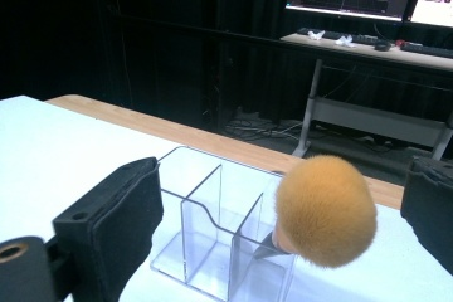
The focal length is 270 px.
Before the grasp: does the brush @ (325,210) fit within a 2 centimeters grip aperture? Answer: No.
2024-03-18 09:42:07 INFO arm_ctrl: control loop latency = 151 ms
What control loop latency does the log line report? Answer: 151 ms
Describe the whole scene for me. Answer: A gripper with two black fingers is over a white table with a wooden edge, where a fluffy orange-tan brush stands at a clear divided holder. Behind it are dark curtains, some loose cables on the floor, and another desk with screens and a keyboard.
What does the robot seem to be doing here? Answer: It seems to be putting a makeup brush into a clear organizer or taking it out.
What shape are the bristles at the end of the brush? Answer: The bristles form a rounded, nearly ball-like puff.
